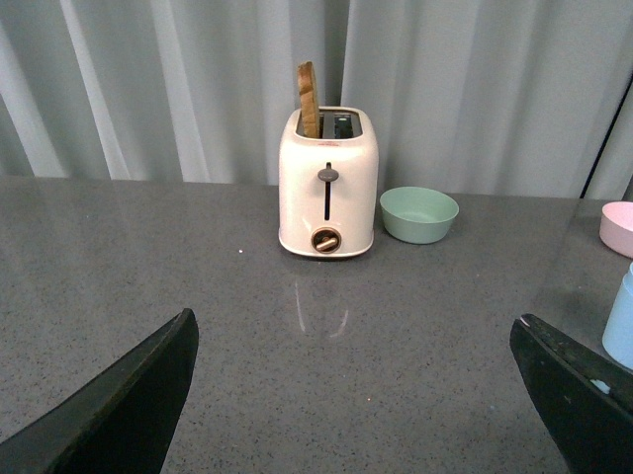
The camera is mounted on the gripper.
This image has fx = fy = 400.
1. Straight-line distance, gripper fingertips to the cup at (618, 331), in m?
Around 0.435 metres.
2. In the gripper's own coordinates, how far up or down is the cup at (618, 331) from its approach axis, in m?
0.212 metres down.
